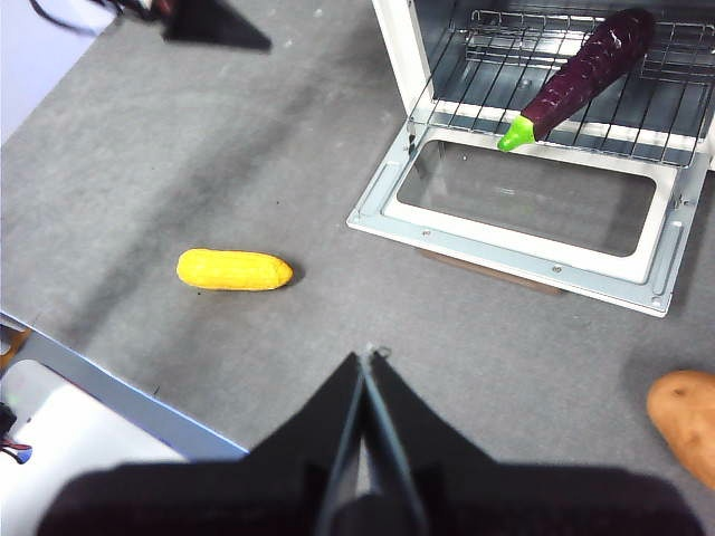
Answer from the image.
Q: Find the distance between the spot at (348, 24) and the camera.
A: about 0.72 m
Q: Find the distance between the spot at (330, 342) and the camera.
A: about 0.50 m
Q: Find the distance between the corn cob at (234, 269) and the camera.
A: about 0.52 m
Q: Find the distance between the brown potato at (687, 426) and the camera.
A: about 0.34 m
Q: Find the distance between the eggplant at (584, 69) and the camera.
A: about 0.42 m
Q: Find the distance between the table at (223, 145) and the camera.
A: about 0.68 m
